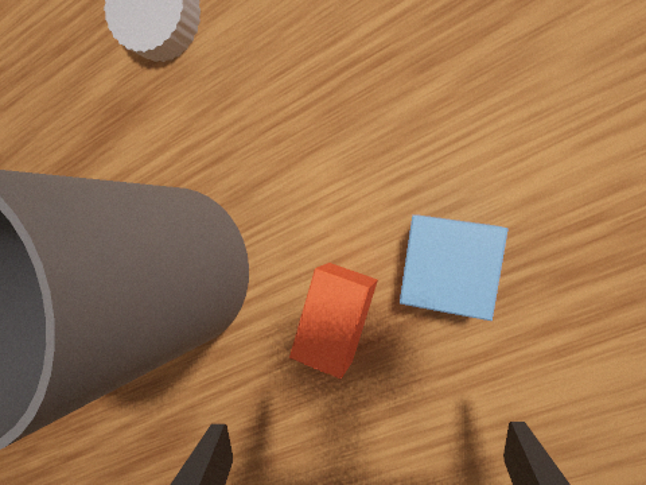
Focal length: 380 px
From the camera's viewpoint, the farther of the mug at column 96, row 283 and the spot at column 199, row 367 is the spot at column 199, row 367.
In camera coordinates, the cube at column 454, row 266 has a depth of 14.0 cm.
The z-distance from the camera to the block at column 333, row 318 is 17.1 cm.
